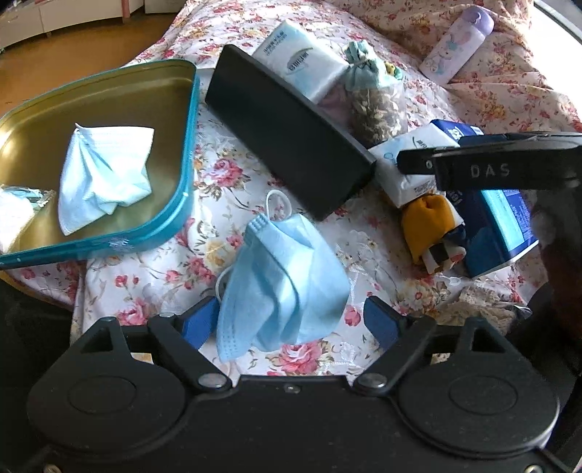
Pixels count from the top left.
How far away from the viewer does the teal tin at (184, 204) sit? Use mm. 167
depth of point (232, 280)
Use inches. 5.5
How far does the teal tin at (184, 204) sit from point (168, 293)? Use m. 0.061
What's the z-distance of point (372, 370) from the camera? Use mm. 63
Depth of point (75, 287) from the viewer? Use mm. 201
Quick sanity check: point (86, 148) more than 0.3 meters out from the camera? No
